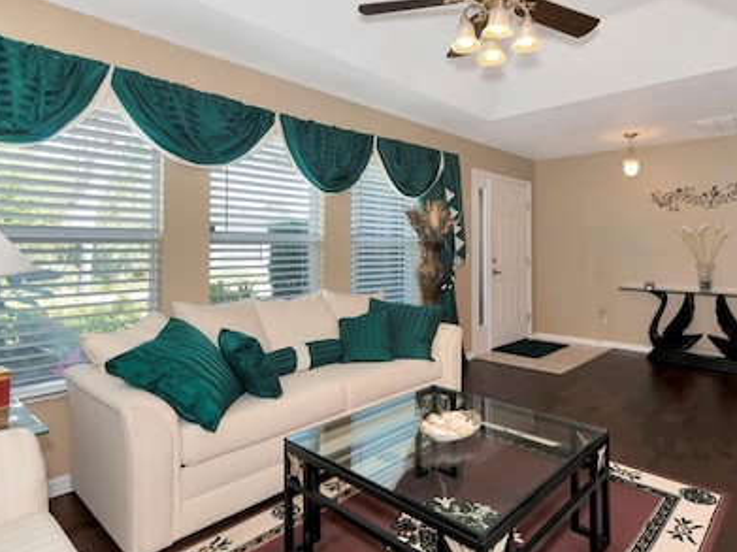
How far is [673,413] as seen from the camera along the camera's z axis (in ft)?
11.0

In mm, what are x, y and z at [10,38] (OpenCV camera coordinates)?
(-1711, -1148, 2494)

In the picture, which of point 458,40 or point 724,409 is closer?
point 458,40

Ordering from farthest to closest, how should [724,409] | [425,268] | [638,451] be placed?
[425,268], [724,409], [638,451]

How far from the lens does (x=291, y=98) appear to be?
3.64 m

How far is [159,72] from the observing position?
9.86ft

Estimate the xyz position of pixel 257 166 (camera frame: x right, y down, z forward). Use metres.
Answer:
(-0.78, -0.79, 3.56)

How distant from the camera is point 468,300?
5298mm

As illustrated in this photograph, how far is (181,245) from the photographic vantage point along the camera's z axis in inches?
124

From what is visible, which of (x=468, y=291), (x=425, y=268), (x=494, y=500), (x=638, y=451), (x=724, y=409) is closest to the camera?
(x=494, y=500)

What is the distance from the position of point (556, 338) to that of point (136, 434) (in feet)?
18.1

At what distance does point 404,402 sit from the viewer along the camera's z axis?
2476 millimetres

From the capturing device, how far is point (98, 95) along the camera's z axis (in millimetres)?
2712

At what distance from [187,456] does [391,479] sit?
91 centimetres

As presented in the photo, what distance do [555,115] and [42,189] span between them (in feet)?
13.1

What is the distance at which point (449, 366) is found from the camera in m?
3.36

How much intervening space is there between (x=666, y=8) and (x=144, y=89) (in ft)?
11.5

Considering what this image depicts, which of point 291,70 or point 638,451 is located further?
point 291,70

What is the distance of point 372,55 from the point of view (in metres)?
3.39

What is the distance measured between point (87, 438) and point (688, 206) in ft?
19.2

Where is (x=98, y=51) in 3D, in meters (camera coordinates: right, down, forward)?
(-1.46, -1.23, 2.79)

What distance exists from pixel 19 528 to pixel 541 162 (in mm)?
6390

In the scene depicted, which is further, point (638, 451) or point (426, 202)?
point (426, 202)
